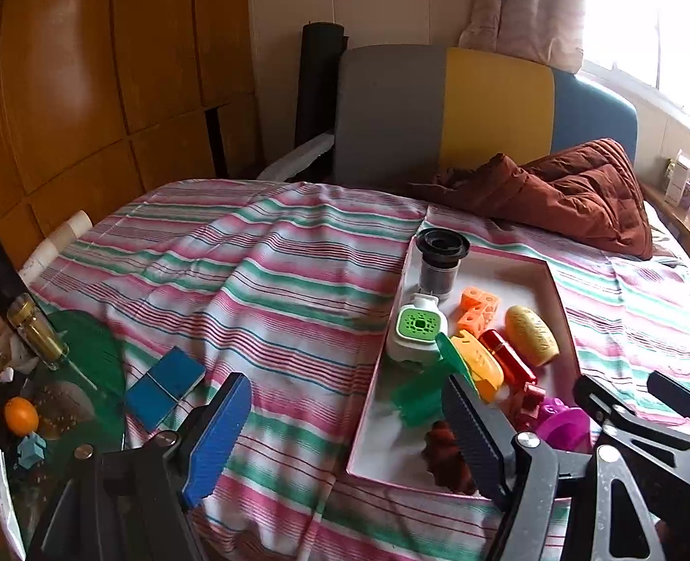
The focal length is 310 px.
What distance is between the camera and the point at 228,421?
92 millimetres

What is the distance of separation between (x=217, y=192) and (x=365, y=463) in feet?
2.048

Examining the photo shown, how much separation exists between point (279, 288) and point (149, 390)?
19.5cm

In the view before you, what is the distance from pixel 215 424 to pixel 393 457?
0.170 meters

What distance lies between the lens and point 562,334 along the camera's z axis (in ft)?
0.868

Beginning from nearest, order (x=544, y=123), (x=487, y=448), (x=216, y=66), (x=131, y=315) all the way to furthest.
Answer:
(x=487, y=448) < (x=131, y=315) < (x=544, y=123) < (x=216, y=66)

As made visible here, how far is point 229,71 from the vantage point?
104.8cm

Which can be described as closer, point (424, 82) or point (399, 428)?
point (399, 428)

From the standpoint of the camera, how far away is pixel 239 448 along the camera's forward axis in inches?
8.30

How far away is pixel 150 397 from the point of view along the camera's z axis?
240mm

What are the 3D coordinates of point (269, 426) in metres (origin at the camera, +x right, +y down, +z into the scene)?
(-0.062, 0.119, 0.229)

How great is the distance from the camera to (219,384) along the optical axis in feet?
0.825

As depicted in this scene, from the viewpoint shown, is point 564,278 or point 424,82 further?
point 424,82

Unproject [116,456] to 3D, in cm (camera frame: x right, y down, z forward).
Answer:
(-6.9, 5.2, 6.2)

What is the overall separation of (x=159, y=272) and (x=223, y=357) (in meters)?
0.229

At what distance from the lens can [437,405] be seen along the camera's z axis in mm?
205

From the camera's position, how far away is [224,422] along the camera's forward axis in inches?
3.52

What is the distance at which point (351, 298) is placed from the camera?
350 millimetres

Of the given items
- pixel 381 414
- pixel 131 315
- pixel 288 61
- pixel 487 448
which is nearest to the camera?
pixel 487 448

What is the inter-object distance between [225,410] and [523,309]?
29.2 cm

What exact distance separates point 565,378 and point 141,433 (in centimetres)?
40.5

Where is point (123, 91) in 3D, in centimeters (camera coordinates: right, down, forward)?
(-66.3, -57.6, 62.2)
